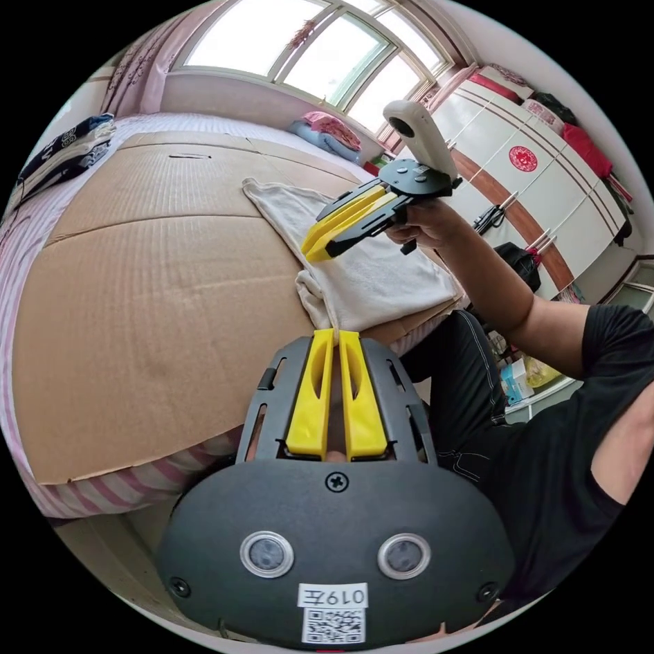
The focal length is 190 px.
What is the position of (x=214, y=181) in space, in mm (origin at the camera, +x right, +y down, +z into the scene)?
(-330, -426, 418)

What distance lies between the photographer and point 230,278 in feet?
0.953

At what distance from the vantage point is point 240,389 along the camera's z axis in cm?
22.0

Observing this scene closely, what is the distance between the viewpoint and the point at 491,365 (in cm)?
69.2

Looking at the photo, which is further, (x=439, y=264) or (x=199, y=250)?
(x=439, y=264)

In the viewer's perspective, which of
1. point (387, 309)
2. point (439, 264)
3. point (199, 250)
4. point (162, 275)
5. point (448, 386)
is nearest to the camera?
point (162, 275)

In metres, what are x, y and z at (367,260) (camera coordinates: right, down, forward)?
(0.121, -0.198, 0.552)

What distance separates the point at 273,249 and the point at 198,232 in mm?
156

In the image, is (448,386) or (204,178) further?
(448,386)

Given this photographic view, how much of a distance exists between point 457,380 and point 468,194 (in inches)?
134.27

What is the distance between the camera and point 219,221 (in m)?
0.340

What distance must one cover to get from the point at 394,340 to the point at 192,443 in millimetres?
425

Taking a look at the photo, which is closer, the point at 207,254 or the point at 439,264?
the point at 207,254

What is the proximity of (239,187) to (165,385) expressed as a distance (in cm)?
56.7

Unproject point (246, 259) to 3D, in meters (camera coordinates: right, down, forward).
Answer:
(-0.149, -0.125, 0.328)

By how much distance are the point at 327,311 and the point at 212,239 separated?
261mm

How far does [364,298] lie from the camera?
43.3 cm

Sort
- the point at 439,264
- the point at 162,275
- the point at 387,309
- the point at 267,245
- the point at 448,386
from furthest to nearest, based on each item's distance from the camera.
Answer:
the point at 439,264 → the point at 448,386 → the point at 387,309 → the point at 267,245 → the point at 162,275

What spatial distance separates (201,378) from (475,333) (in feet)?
3.591

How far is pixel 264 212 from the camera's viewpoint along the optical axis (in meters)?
0.426

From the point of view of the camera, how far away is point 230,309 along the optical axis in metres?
0.265

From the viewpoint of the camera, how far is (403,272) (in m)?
0.661

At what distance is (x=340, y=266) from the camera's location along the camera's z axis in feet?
1.461
